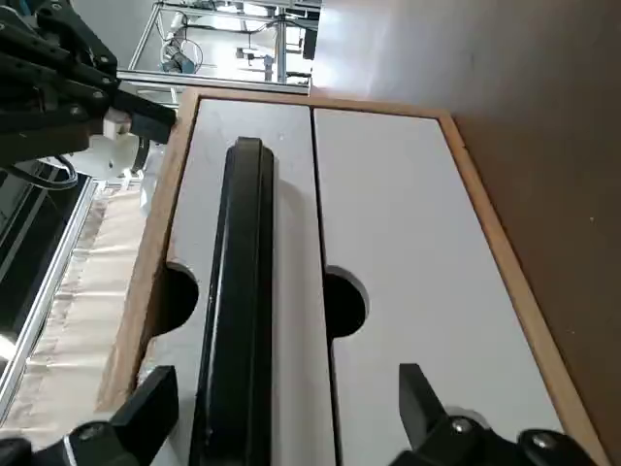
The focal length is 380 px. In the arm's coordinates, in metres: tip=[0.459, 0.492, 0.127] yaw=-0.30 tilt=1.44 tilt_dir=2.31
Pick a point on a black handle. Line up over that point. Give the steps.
Black handle: at (232, 301)
Going straight down, the gripper lands at: (580, 366)
Offset right in the image ~ 0.017 m, after correcting for the viewing angle (in raw pixels, the point is left of the landing spot)
Offset up in the image ~ 0.022 m
Image right, in the arm's axes = (cos(yaw), sin(yaw)) = (cos(-0.30), sin(-0.30)) = (0.955, -0.296)
Image up, in the arm's axes = (-sin(yaw), cos(yaw)) = (0.296, 0.955)
Move = offset right * image right + offset up * image up = 0.017 * (0.955, -0.296) + 0.022 * (0.296, 0.955) = (0.023, 0.016) m
Goal = tip + move = (0.459, 0.492) + (0.023, 0.016) = (0.482, 0.508) m
Length of the move = sqrt(0.023**2 + 0.016**2) = 0.028 m
Lined up to begin with (within 0.02 m)? 0.028 >= 0.02, so no
